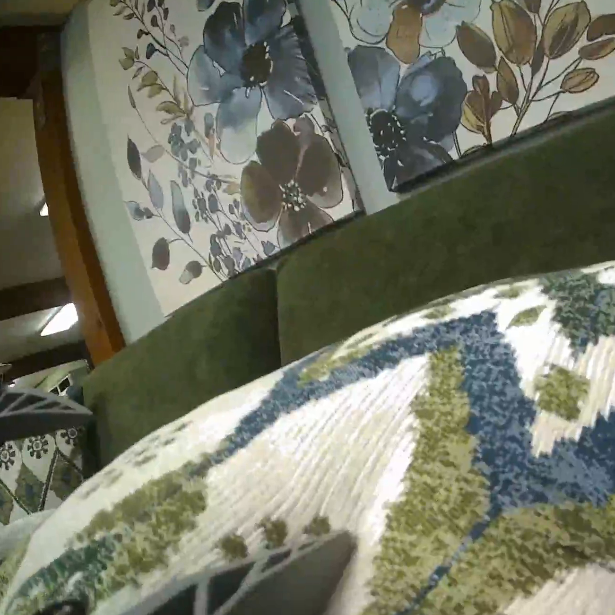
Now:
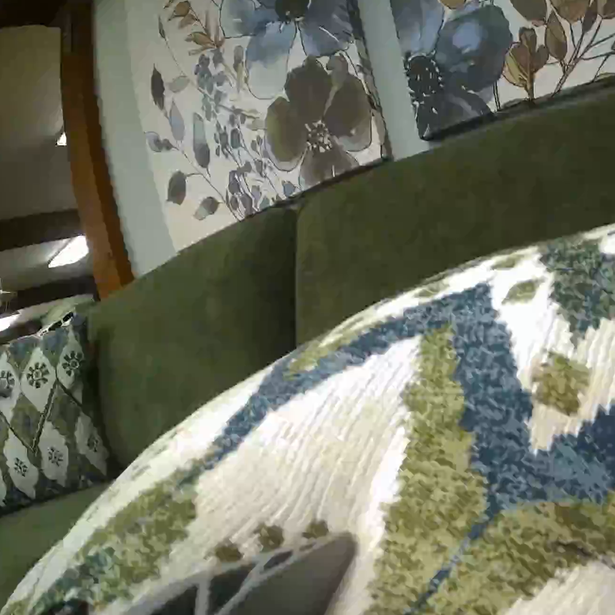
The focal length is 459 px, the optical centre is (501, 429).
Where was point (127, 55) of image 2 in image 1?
[101, 125]
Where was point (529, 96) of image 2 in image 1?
[487, 142]
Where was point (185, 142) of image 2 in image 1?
[164, 209]
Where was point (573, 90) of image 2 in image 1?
[528, 131]
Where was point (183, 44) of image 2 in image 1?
[155, 114]
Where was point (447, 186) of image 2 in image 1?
[413, 238]
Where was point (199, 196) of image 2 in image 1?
[183, 261]
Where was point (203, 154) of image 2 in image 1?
[183, 220]
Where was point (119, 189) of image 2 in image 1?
[104, 258]
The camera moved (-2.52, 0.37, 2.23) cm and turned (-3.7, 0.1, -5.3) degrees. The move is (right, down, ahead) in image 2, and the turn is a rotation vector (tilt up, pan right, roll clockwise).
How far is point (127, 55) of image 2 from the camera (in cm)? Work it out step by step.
Same point in image 1: (101, 125)
Lens distortion: too large to triangulate
Depth ≈ 108.5 cm
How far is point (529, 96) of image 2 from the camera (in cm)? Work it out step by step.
Same point in image 1: (487, 142)
Lens distortion: too large to triangulate
Depth ≈ 80.7 cm
